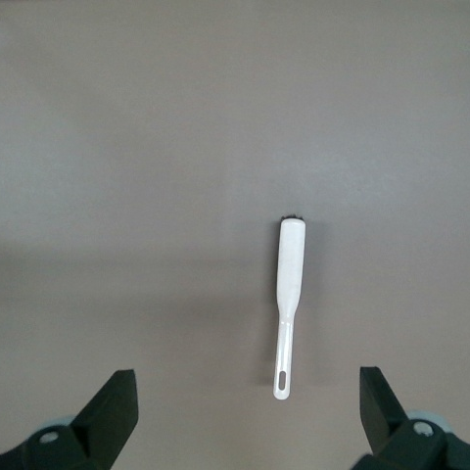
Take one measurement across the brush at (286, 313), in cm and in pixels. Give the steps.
True span ≈ 28.2 cm
Endpoints: (281, 400), (293, 217)
Apparent span = √((293 - 281)² + (400 - 217)²) = 183 px
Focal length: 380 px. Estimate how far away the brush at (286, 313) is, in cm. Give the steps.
Distance from the camera = focal length × true span / apparent span = 380 × 28.2 / 183 = 58.6 cm
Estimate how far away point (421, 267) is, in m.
0.634
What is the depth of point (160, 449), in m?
0.667
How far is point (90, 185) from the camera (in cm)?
62.9
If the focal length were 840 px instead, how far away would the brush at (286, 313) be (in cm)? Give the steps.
Distance from the camera = focal length × true span / apparent span = 840 × 28.2 / 183 = 129.4 cm
